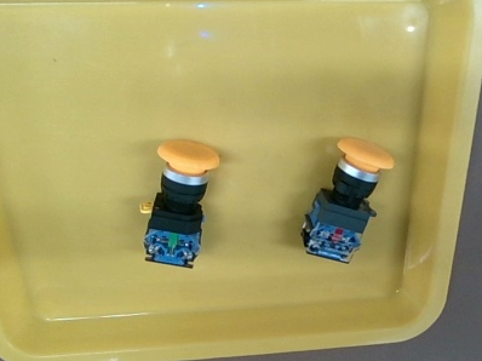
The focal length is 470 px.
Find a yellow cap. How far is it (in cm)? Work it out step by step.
Position in the image: (190, 158)
Endpoints: (157, 153), (218, 162)
Span in the image = √((218 - 157)² + (162 - 153)²) = 62 px
Physical span ≈ 3.7 cm
Depth = focal length × physical span / span in the image = 470 × 3.7 / 62 = 28.0 cm
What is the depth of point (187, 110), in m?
0.302
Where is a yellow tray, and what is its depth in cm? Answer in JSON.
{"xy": [47, 64], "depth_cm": 28.1}
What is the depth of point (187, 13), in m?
0.279
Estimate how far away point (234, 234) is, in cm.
34.1
